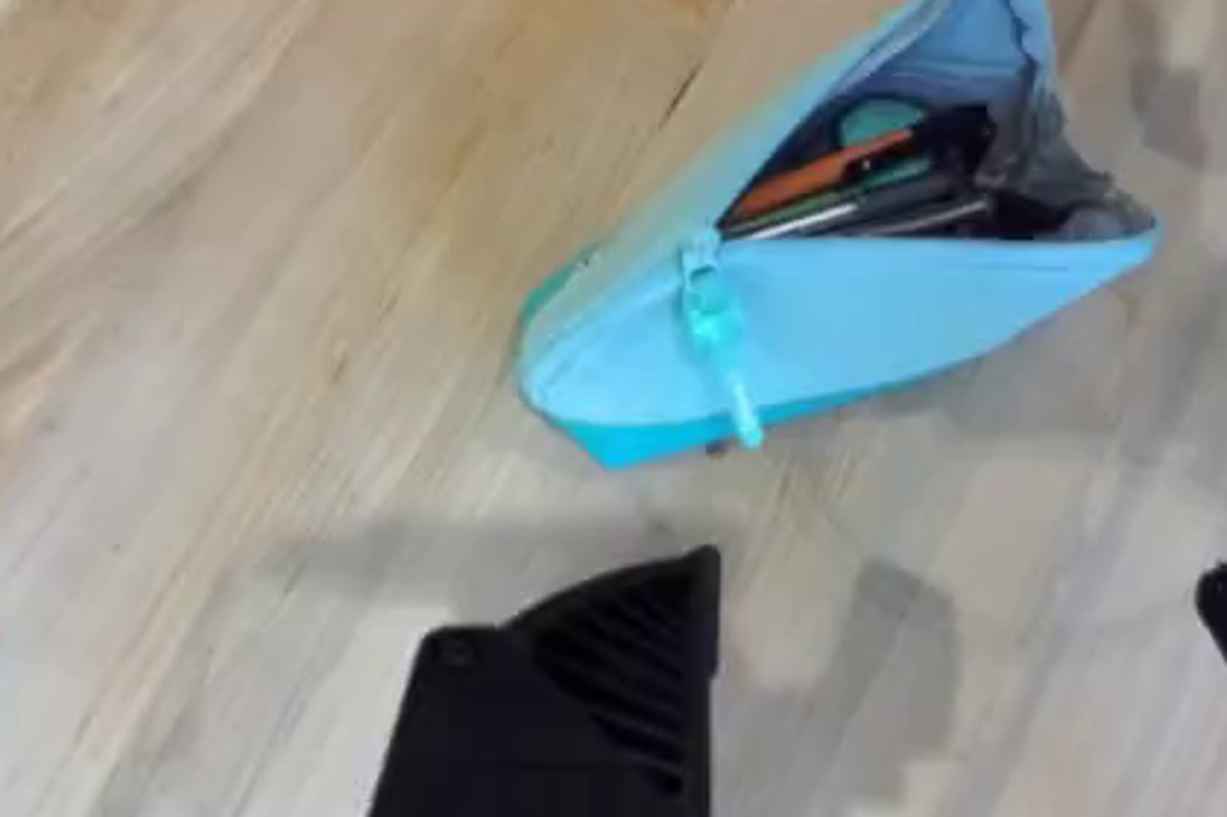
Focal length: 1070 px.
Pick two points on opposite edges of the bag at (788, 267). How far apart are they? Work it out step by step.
Physical size ≈ 23.4 cm
Edge pixels: (541, 412), (1062, 108)
Size in the image = √((1062 - 541)² + (412 - 108)²) = 603 px
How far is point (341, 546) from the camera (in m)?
0.395
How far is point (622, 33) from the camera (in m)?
0.441
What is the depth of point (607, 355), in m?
0.359
